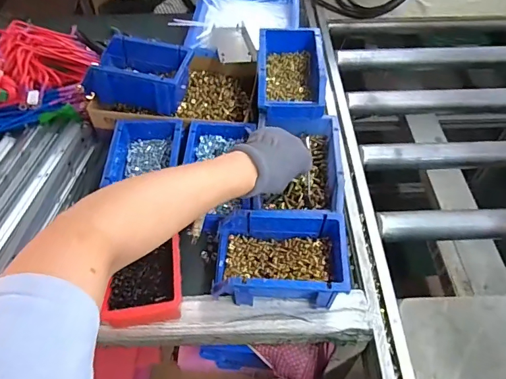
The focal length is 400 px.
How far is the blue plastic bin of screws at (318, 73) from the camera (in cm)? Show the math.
Endpoints: (291, 29), (291, 118)
Physical span: about 14.1 cm
Span in the image = 118 - 29 = 89 px
Depth = focal length * physical span / span in the image = 400 * 14.1 / 89 = 63.4 cm
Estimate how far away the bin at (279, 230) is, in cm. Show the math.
Endpoints: (216, 259), (349, 259)
Physical span: about 16.6 cm
Span in the image = 349 - 216 = 133 px
Depth = focal length * physical span / span in the image = 400 * 16.6 / 133 = 49.9 cm
